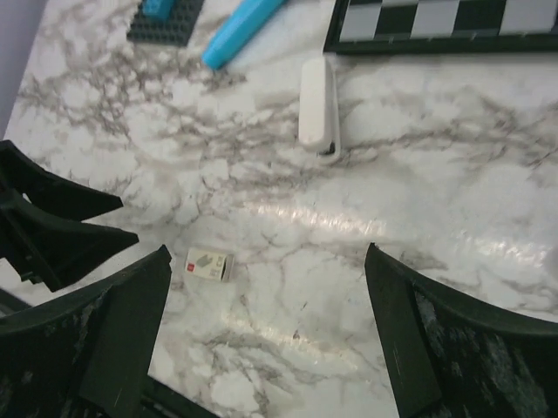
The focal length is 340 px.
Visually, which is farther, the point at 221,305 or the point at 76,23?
the point at 76,23

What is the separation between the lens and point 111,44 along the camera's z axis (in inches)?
22.21

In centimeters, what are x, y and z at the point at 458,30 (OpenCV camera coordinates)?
(15.7, -16.1, 30.1)

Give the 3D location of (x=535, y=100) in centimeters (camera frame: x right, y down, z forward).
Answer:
(21.3, -9.2, 28.3)

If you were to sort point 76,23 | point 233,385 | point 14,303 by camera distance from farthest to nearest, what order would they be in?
point 76,23
point 14,303
point 233,385

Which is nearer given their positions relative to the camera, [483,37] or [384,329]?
[384,329]

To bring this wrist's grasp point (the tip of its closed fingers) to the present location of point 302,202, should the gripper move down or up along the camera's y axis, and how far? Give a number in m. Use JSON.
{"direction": "up", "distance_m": 0.028}

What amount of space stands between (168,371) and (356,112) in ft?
1.175

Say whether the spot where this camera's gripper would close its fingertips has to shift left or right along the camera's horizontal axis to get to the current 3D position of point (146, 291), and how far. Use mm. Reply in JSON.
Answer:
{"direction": "left", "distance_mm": 42}

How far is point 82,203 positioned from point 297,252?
0.781ft

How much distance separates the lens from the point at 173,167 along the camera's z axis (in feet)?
1.477

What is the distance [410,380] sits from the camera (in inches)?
3.89

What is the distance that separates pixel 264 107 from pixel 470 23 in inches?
8.59

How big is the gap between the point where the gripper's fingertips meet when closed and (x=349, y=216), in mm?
200

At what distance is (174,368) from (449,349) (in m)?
0.387

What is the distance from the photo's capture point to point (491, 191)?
286 millimetres

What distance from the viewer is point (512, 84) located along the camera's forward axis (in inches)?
11.54

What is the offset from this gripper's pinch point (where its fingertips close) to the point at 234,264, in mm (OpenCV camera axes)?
(-46, 40, 233)

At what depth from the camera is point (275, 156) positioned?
15.16 inches

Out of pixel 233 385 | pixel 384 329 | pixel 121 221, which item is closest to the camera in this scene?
pixel 384 329

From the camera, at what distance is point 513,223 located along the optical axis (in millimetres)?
275

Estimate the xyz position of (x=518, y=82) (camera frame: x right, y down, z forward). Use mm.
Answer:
(204, -111, 291)

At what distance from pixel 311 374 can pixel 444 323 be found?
278mm

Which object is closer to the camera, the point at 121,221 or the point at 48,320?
the point at 48,320

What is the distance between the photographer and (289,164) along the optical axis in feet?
1.229

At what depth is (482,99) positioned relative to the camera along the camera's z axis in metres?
0.301

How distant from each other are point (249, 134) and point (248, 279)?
0.550 ft
